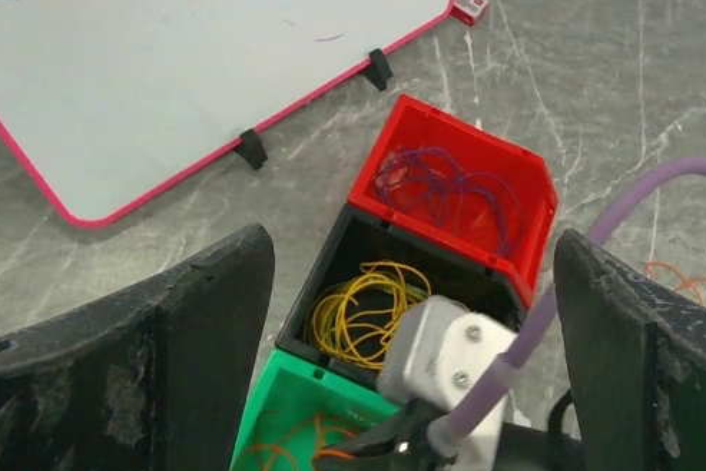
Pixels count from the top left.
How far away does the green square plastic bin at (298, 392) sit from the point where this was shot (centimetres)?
43.7cm
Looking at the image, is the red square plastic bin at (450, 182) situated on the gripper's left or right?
right
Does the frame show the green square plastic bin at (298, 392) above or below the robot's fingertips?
below
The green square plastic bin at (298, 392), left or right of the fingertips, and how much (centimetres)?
left by 9.4cm
